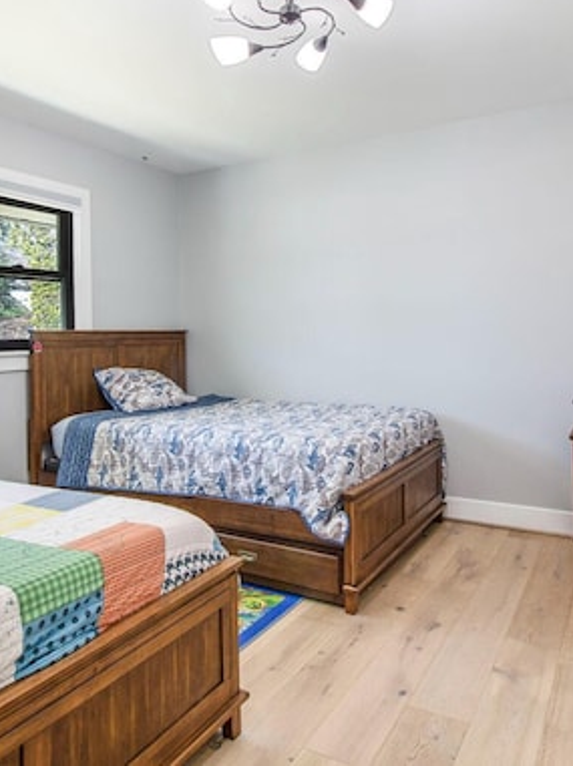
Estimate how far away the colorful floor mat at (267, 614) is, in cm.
265.0
